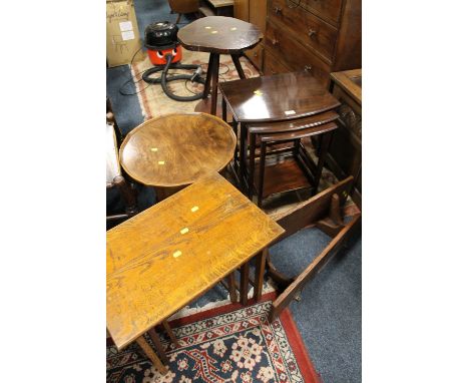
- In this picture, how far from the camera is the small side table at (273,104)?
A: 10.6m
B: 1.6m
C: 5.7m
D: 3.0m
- B
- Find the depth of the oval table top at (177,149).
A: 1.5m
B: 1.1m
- A
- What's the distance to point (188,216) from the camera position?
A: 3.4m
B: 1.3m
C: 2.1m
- B
